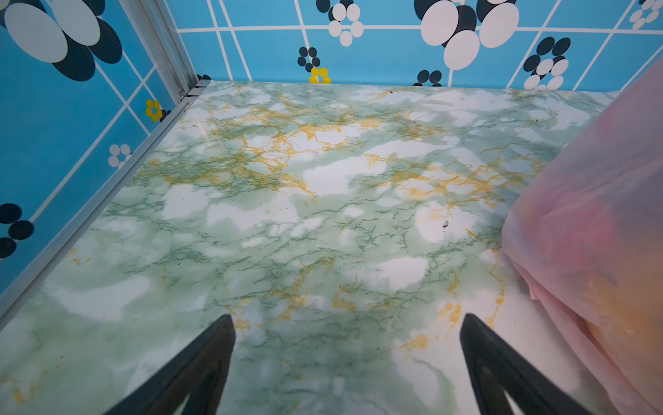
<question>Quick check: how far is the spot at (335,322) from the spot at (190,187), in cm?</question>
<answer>around 19.0 cm</answer>
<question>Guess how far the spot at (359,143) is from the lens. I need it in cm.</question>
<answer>around 28.7 cm</answer>
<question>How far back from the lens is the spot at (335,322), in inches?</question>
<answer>around 6.3 in</answer>
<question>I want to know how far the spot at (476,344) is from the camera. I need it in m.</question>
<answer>around 0.084 m</answer>
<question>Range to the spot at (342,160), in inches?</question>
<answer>around 10.5 in</answer>
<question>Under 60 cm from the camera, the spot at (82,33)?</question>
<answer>yes</answer>
